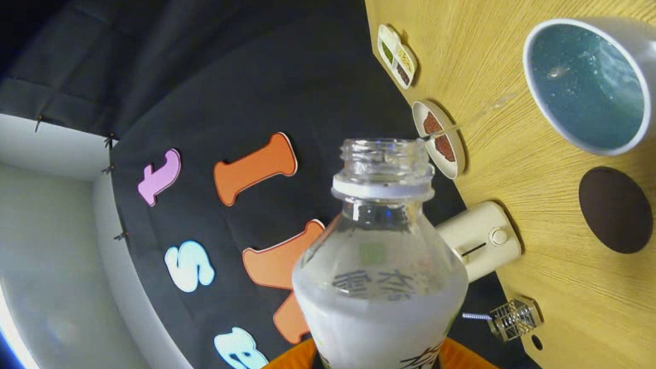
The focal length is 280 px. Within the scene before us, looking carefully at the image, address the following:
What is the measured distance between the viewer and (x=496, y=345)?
573mm

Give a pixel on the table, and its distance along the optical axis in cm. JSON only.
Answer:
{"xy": [592, 310], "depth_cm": 21.6}

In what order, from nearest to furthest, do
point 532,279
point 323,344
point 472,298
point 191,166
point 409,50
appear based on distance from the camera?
point 323,344, point 532,279, point 409,50, point 472,298, point 191,166

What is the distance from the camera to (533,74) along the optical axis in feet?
0.383

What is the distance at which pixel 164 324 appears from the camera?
965mm

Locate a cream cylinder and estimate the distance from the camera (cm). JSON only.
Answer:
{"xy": [480, 240], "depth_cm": 39.9}

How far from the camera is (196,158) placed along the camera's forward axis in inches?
38.03

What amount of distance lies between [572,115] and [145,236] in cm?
135.5

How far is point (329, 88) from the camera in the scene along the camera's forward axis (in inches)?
33.16

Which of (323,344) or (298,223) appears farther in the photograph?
(298,223)

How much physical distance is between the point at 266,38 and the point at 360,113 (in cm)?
57.2

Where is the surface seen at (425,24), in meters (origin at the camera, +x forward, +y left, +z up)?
(0.361, -0.136, 0.301)

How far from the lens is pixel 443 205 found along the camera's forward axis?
68.4cm

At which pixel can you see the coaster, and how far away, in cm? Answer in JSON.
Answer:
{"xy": [615, 209], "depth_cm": 16.6}

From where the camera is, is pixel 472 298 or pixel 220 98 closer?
pixel 472 298

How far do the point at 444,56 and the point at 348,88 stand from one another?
477mm

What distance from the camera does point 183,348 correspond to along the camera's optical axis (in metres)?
0.923

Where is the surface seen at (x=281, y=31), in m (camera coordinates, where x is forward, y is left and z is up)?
(0.936, 0.210, 0.690)

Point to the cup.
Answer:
(605, 83)

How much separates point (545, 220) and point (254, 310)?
867 mm

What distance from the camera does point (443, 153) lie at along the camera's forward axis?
1.864 ft

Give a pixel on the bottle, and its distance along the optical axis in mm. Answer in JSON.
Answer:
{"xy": [379, 301], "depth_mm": 70}
